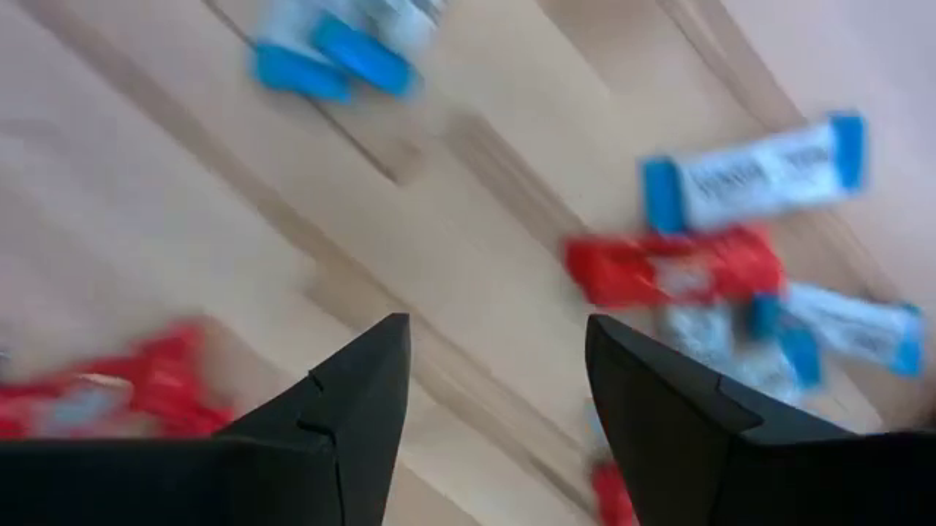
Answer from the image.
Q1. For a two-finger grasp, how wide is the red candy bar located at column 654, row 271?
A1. About 2.7 cm.

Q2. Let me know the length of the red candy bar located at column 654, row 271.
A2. About 8.7 cm.

